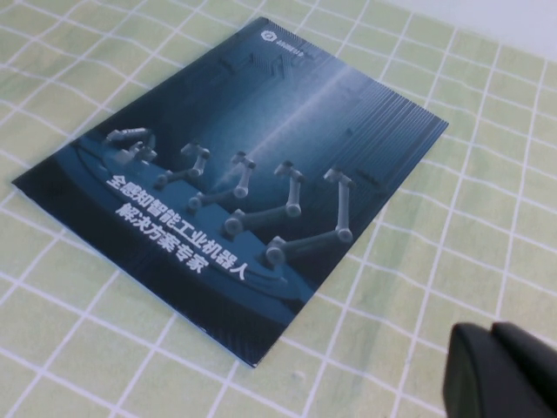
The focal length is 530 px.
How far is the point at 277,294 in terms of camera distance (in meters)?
0.342

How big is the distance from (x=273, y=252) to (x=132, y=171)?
120 millimetres

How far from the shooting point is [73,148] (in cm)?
39.1

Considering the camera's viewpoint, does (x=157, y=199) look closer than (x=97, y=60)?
Yes

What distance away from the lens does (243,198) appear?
0.384 meters

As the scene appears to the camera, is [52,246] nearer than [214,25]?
Yes

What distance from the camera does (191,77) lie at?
17.85 inches

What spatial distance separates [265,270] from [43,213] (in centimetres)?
15.3

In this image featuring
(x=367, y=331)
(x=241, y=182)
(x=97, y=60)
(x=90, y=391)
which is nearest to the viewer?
(x=90, y=391)

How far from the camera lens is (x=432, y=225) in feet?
1.301

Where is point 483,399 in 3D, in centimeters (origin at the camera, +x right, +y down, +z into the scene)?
(3.4, 2.9, 8.6)

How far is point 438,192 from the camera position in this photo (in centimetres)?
41.8

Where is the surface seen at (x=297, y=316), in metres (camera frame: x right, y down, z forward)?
(0.013, 0.061, 0.337)

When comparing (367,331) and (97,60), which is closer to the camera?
(367,331)

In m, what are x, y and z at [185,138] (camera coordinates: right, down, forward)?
(-0.071, -0.063, 0.411)

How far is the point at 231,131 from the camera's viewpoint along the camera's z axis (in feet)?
1.385

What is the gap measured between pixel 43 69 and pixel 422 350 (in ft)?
1.192

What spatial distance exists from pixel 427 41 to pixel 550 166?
0.588ft

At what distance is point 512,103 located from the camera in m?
0.498

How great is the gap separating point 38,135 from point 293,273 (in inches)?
8.50

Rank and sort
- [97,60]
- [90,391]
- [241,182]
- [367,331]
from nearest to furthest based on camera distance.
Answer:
[90,391] → [367,331] → [241,182] → [97,60]

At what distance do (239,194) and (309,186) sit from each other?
54 millimetres

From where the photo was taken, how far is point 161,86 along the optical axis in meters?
0.441
